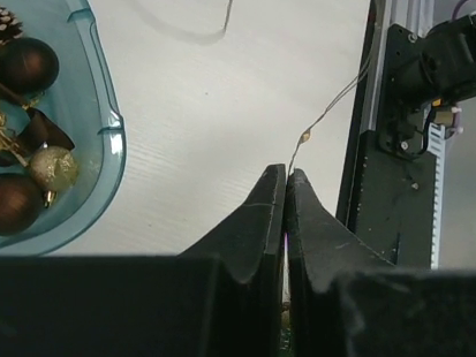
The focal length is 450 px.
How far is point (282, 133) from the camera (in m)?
0.51
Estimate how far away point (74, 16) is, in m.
0.36
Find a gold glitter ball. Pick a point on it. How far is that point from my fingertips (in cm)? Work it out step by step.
Where the fingertips would meet: at (284, 180), depth ≈ 14.9 cm
Gold glitter ball: at (53, 168), depth ≈ 35.7 cm
Ahead = object depth − fingertip depth = 35.7 − 14.9 = 20.8 cm
Right of the fingertips ≈ -18.3 cm
Down from the fingertips ≈ 1.7 cm
Straight-line distance = √(ahead² + right² + down²) = √(20.8² + (-18.3)² + 1.7²) = 27.8 cm
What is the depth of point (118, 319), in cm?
3.1
